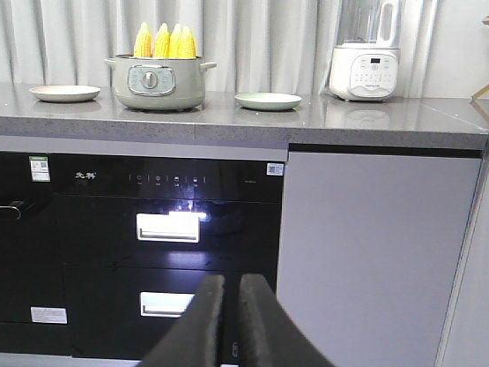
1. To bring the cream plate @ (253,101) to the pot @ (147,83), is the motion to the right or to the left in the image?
left
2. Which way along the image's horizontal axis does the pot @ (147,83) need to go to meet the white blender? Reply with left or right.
right
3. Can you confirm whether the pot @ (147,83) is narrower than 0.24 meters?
yes
